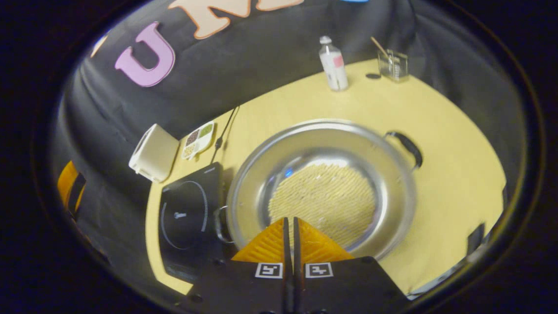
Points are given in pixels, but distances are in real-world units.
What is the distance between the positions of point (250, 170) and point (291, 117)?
0.23 metres

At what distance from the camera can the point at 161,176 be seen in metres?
0.47

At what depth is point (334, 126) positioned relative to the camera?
238 millimetres

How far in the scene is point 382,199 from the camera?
194mm

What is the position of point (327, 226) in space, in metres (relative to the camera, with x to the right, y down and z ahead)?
(0.075, 0.127, 0.219)

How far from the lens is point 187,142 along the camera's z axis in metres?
0.55

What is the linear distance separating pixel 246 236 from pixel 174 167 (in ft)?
1.59

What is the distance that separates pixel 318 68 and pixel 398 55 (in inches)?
12.33

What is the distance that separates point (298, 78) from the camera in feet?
1.73

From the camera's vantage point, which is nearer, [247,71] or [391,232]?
[391,232]

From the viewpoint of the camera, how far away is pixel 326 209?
24.1 centimetres

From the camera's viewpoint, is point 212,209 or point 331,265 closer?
point 331,265

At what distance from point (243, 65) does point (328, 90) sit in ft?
0.99

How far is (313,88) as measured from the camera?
463mm

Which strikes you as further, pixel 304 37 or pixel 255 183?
pixel 304 37

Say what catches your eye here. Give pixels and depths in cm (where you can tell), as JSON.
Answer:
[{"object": "wide steel pot", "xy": [259, 170], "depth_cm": 27.4}, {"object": "bottle", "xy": [332, 65], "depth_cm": 32.0}, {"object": "glass holder", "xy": [393, 65]}, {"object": "black induction cooktop", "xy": [188, 214], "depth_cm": 29.4}]

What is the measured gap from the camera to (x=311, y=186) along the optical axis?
0.28 metres

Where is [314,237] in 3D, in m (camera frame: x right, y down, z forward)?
(0.027, 0.072, 0.106)
